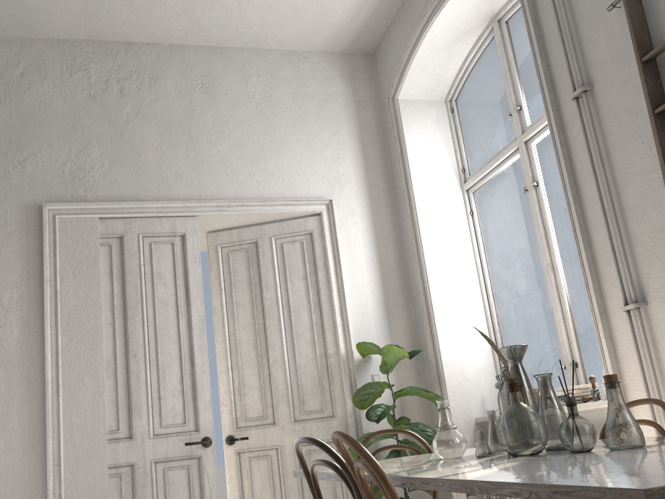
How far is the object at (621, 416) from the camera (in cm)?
186.3
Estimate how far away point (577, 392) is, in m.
4.080
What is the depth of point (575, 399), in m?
4.076
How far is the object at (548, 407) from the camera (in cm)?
217.6
